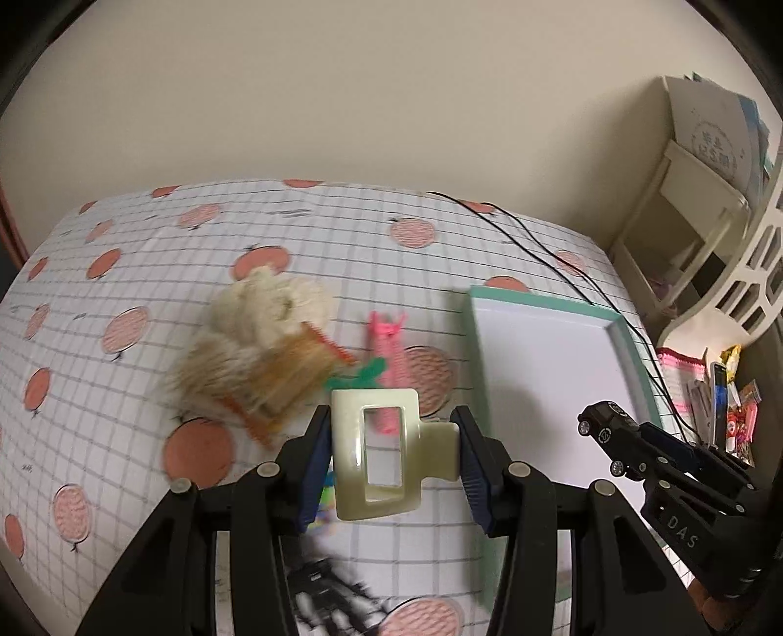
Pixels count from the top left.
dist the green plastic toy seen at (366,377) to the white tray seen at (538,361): 18.0 cm
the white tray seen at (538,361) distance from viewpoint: 28.1 cm
